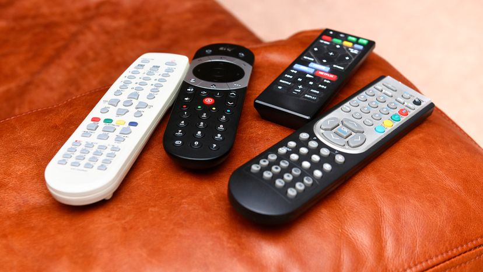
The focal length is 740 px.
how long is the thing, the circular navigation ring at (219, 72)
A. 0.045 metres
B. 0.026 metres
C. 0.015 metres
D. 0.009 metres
A.
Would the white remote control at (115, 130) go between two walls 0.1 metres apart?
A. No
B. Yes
B.
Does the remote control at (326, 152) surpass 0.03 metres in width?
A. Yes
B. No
A.
